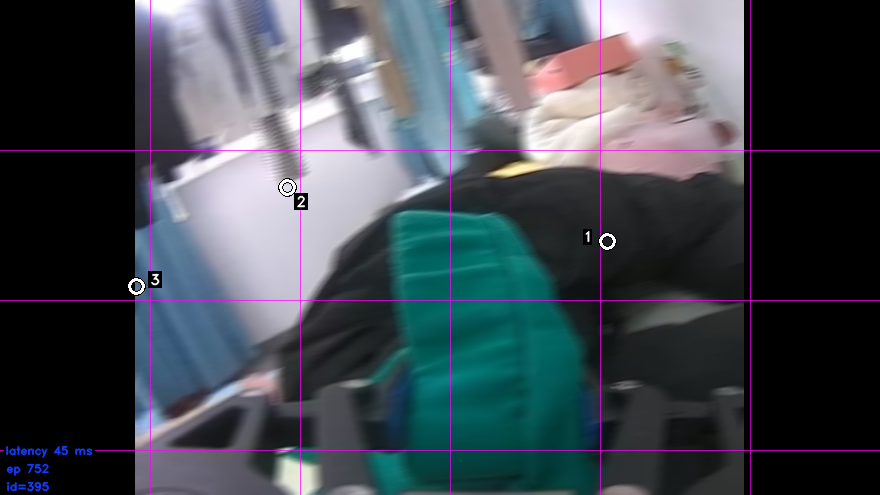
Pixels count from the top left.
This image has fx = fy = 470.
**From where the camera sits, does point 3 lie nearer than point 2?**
yep

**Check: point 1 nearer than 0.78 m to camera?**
yep

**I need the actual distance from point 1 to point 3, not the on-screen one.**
roughly 2.04 m

